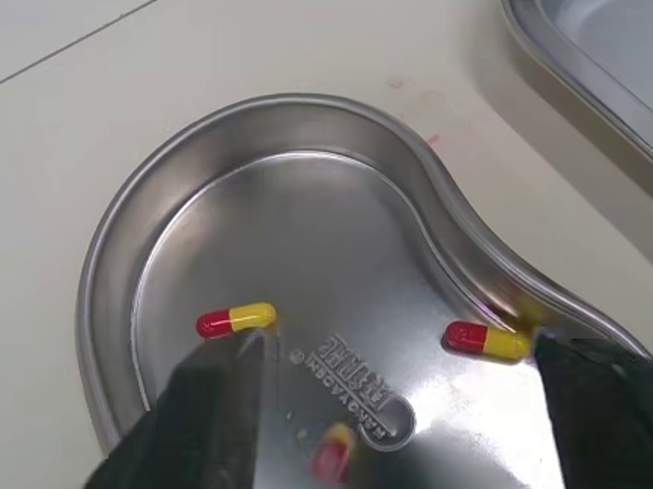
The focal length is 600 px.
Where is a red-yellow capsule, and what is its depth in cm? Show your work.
Pixel: (261, 319)
Edge pixels: (196, 329), (275, 311)
Size in the image = sqrt((275 - 196)**2 + (329 - 311)**2) = 81 px
Real size ~ 2.3 cm
Distance = focal length * real size / size in the image = 600 * 2.3 / 81 = 17.0 cm
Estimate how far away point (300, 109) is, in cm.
19.4
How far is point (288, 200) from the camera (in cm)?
19.6
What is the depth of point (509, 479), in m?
0.149
